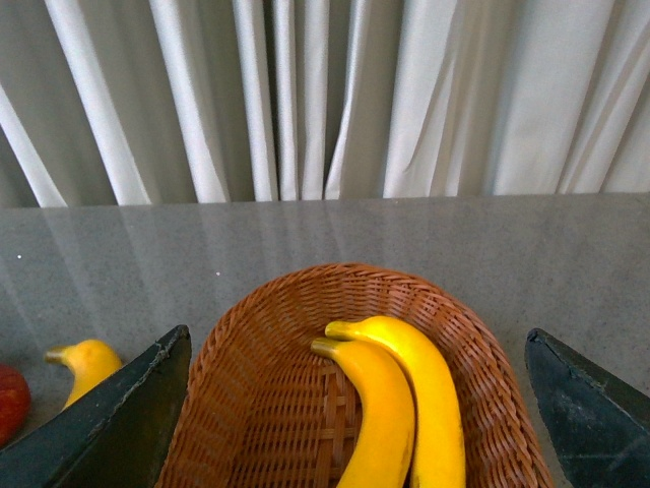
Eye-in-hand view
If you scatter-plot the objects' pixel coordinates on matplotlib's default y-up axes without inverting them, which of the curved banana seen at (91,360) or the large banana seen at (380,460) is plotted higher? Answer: the large banana
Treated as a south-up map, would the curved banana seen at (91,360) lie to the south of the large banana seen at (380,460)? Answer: yes
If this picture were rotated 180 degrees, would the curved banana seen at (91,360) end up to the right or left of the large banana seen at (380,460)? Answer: right
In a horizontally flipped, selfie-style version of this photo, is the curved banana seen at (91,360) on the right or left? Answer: right
